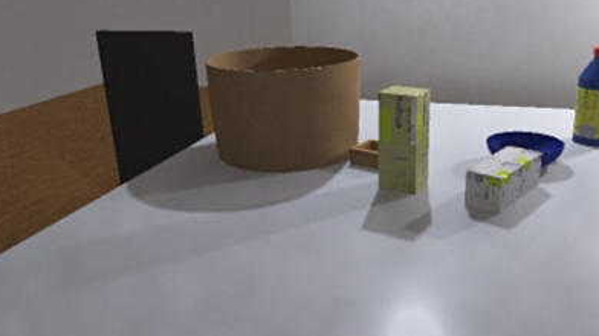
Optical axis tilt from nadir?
~70 deg
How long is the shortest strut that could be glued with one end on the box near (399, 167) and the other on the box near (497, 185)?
~7.1 cm
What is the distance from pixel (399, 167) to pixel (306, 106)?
~17.5 cm
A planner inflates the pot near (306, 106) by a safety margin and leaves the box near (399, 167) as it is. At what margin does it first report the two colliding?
~10.3 cm
